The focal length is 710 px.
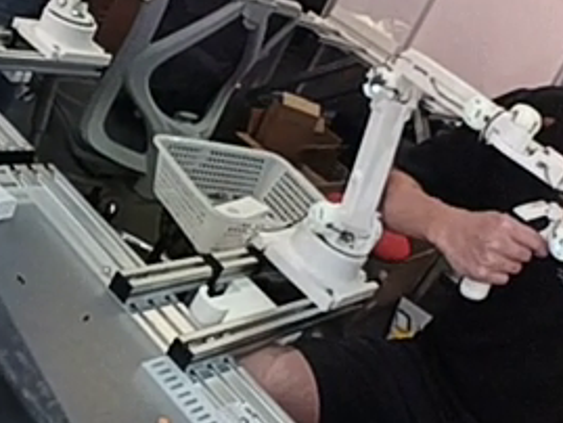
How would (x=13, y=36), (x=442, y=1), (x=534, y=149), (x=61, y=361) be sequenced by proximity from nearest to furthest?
(x=61, y=361) < (x=534, y=149) < (x=13, y=36) < (x=442, y=1)

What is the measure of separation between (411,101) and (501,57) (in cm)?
276.9

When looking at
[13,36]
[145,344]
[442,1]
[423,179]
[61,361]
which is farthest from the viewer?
[442,1]

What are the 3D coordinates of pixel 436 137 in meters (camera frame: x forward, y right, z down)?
(1.017, 0.225, -0.106)

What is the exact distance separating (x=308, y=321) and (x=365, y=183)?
20.1 cm

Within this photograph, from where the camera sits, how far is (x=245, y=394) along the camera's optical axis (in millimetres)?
771

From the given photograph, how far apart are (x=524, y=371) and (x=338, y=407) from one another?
0.856 ft

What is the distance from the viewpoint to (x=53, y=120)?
5.644 ft

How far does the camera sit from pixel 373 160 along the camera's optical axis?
37.93 inches

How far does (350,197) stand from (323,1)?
312.8 cm

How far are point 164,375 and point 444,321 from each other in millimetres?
488

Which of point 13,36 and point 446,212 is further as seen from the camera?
point 13,36

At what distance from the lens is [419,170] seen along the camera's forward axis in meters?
1.019

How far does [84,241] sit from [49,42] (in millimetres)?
583

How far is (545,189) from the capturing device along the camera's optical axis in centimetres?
91.6

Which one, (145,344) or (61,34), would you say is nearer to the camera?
(145,344)

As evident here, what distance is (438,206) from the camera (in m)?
0.960

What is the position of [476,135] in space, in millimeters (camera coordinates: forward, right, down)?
(972, 273, -105)

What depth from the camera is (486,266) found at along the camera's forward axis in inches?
34.66

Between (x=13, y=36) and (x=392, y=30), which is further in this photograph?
(x=392, y=30)

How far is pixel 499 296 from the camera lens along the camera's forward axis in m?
0.964

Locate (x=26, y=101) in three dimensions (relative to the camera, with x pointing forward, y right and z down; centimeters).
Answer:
(125.8, -47.1, -20.8)

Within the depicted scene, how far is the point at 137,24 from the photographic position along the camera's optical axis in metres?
1.667
